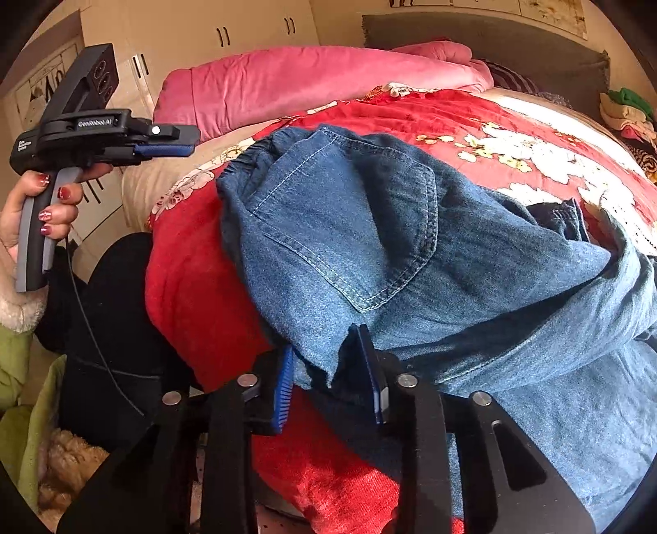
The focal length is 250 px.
measured depth of the spot at pixel (144, 185) = 43 centimetres
measured depth of the spot at pixel (145, 219) = 35 centimetres
measured depth of the spot at pixel (382, 375) = 8 centimetres
